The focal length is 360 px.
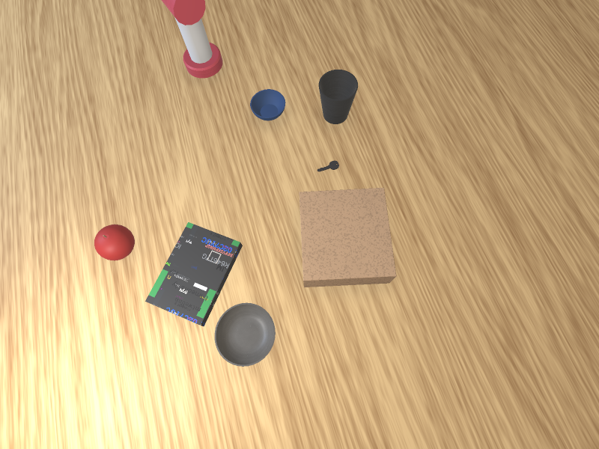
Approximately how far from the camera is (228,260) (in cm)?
78.1

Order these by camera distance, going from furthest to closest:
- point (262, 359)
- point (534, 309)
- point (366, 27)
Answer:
point (366, 27), point (534, 309), point (262, 359)

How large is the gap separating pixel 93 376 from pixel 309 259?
0.492m

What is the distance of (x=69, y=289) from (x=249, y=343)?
41.7 cm

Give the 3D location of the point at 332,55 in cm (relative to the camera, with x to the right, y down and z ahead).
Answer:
(9.0, -46.7, 100.8)

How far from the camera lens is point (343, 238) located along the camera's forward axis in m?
0.745

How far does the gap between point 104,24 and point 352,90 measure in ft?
2.557

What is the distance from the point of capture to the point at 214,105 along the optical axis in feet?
3.146

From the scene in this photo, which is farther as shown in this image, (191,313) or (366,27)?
(366,27)

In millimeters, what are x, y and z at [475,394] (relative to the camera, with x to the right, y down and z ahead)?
(338, 327, 698)

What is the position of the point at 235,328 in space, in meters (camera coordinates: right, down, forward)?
(-0.132, 0.214, 0.752)

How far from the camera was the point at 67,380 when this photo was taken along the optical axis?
2.392ft

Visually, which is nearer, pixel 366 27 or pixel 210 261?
pixel 210 261

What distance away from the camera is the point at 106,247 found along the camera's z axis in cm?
75.5

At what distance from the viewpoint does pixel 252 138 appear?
0.920 metres

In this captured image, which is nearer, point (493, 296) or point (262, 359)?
point (262, 359)

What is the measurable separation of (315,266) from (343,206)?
0.144 metres

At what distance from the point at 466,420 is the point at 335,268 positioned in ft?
1.219

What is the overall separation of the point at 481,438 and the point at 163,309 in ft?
2.160

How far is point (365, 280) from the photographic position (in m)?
0.738

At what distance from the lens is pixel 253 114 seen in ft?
3.100

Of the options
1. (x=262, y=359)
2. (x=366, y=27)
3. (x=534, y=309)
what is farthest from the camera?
(x=366, y=27)

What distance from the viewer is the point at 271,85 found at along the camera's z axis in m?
0.977
